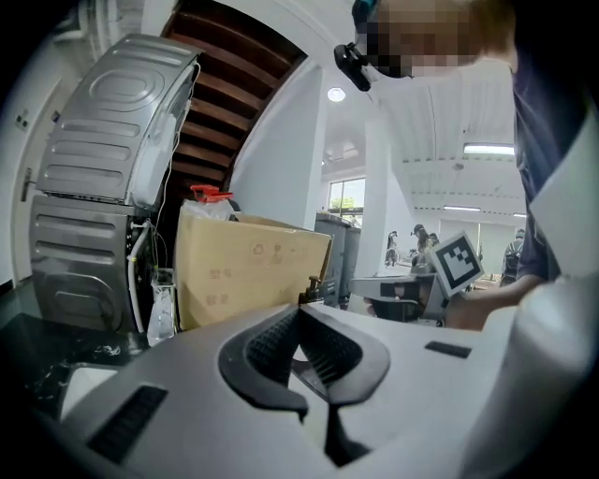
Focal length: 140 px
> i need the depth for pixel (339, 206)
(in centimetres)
392.8
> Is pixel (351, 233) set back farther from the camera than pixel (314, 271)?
yes
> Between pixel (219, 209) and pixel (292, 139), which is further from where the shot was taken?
pixel (292, 139)
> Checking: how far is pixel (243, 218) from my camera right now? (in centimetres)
88.7
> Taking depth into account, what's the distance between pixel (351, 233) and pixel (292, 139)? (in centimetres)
111.0
